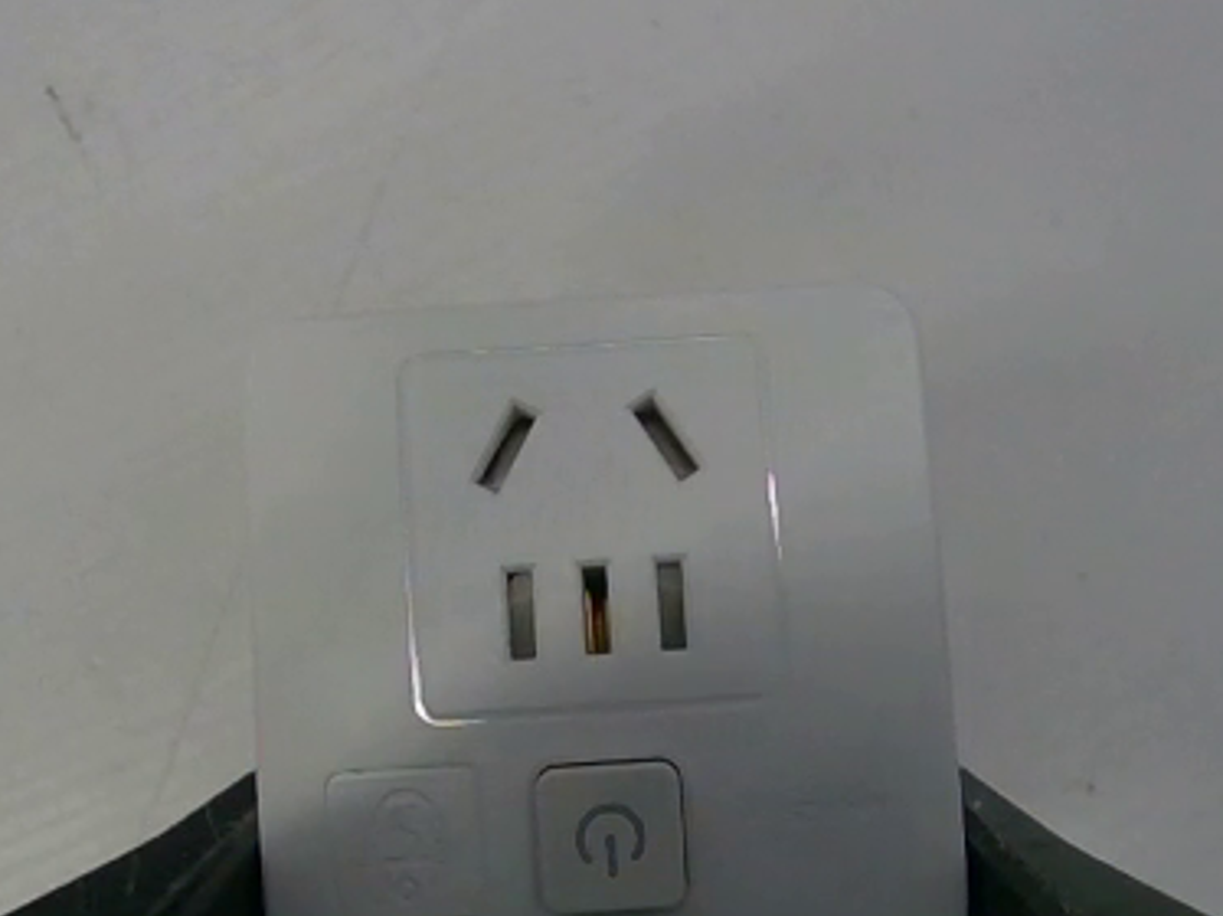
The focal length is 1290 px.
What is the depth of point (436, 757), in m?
0.10
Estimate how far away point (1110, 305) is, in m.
0.20
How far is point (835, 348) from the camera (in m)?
0.11
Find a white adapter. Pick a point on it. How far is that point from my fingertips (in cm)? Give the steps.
Where the fingertips would meet: pixel (619, 774), depth: about 14.9 cm
White adapter: pixel (609, 695), depth: about 10.6 cm
Ahead = object depth - fingertip depth = 10.6 - 14.9 = -4.3 cm
Right of the fingertips: about 0.0 cm
Down from the fingertips: about -1.2 cm
Distance = sqrt(ahead^2 + right^2 + down^2) = sqrt((-4.3)^2 + 0.0^2 + (-1.2)^2) = 4.5 cm
